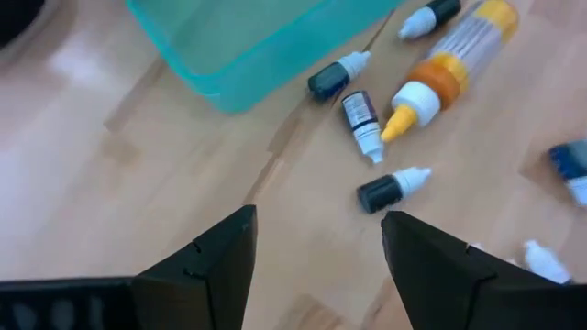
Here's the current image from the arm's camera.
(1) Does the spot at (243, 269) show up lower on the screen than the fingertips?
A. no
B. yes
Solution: B.
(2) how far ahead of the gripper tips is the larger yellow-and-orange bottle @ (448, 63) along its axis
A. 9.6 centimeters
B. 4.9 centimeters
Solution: A.
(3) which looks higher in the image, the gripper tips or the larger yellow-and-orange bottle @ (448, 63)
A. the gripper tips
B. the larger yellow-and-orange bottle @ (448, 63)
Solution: B.
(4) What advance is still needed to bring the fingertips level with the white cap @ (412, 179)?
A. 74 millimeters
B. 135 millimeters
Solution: A.
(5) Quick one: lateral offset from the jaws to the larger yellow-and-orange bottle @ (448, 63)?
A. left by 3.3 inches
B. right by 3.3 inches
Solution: B.
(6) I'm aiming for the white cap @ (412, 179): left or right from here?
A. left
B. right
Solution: B.
